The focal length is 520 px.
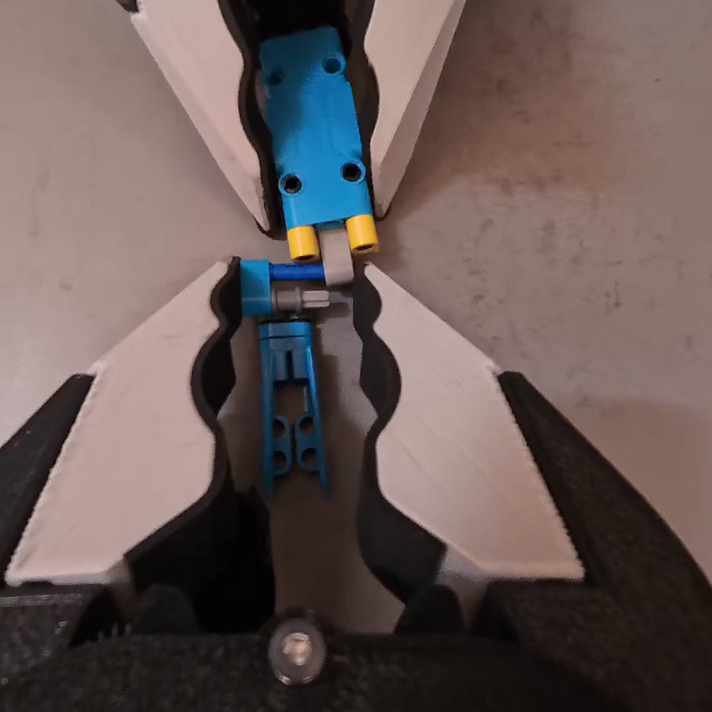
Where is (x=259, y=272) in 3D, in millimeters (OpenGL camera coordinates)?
(-27, 23, -137)

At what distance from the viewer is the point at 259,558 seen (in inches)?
5.53

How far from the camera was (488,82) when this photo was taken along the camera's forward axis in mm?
176

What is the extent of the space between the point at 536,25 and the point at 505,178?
63 millimetres

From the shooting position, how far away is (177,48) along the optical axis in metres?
0.110

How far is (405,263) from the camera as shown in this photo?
161mm

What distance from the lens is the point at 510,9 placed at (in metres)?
0.183

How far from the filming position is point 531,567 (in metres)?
0.068

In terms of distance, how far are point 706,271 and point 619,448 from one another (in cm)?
6.6

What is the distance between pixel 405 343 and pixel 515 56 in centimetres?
13.6

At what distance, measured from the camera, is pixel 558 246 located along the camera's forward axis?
170 millimetres

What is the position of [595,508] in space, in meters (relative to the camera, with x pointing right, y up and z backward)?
(0.031, -0.020, -0.076)

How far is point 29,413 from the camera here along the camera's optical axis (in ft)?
0.445

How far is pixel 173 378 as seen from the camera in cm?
8.9

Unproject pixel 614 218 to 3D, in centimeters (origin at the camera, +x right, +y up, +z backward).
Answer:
(8.2, 4.6, -17.5)
